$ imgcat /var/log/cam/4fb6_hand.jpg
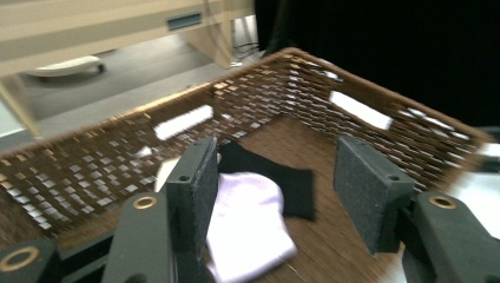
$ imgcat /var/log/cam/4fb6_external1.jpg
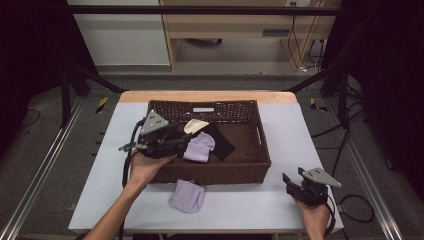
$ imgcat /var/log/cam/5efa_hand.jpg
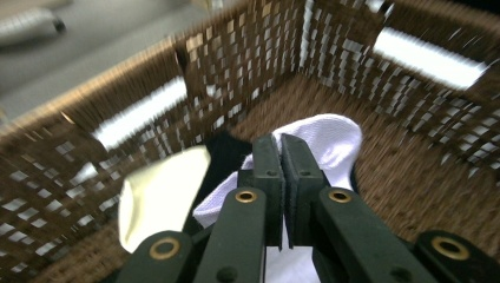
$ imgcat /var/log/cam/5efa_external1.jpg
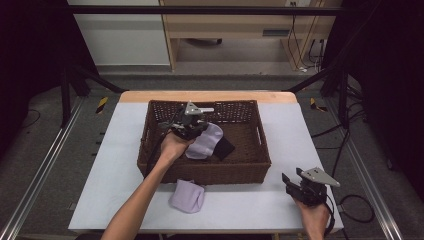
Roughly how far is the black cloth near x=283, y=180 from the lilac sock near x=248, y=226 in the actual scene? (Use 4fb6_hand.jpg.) Best guess: 0.089 m.
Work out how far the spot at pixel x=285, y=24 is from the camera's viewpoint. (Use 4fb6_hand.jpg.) Approximately 1.442 m.
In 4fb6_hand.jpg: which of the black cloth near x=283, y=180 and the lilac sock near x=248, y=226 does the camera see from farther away It's the black cloth.
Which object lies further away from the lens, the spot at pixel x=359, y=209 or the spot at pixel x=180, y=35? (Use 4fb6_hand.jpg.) the spot at pixel x=180, y=35
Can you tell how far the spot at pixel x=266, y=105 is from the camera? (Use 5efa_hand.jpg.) Around 0.290 m.
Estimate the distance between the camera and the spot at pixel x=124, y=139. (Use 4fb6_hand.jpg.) The spot at pixel x=124, y=139 sits about 0.280 m away.
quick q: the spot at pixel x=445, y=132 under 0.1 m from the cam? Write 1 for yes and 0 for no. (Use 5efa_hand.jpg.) 0
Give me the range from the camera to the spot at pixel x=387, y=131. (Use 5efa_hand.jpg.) Maybe 0.259 m.
